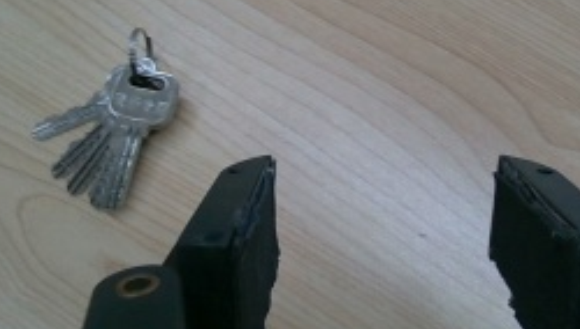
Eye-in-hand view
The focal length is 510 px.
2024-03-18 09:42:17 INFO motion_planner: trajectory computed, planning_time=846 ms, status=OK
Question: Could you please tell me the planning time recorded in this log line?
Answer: 846 ms

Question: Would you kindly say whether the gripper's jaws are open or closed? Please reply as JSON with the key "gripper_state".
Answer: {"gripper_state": "open"}

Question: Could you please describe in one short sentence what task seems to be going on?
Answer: The gripper seems to be getting ready to pick up a bunch of keys.

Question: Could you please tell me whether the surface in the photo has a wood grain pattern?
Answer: Yes, it does.

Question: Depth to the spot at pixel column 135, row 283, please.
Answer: roughly 7.2 centimeters

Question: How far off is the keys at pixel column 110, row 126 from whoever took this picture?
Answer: roughly 18.9 centimeters

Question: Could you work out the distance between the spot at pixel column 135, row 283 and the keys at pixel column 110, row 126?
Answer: roughly 12.8 centimeters

